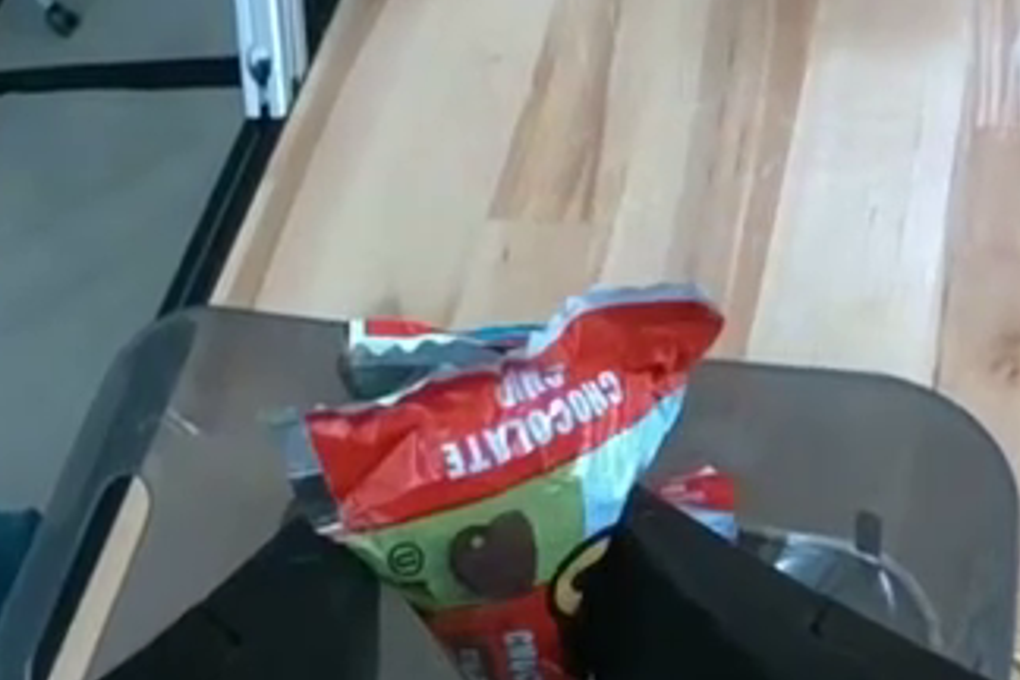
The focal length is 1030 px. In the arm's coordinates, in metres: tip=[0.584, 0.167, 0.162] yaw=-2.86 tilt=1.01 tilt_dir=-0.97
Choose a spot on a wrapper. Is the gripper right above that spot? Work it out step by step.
Wrapper: at (483, 602)
Where the gripper would land: (498, 526)
Error right in the image ≈ 0.003 m
Error up in the image ≈ -0.012 m
Image right, in the arm's axes = (cos(yaw), sin(yaw)) = (cos(-2.86), sin(-2.86)) = (-0.961, -0.278)
Image up, in the arm's axes = (-sin(yaw), cos(yaw)) = (0.278, -0.961)
Move = error right × image right + error up × image up = 0.003 × (-0.961, -0.278) + (-0.012) × (0.278, -0.961) = (-0.006, 0.011) m
Target = tip + move = (0.584, 0.167) + (-0.006, 0.011) = (0.578, 0.178) m
Length of the move = √((-0.006)² + 0.011²) = 0.013 m
Lined up (within 0.02 m)? 0.013 < 0.02, so yes
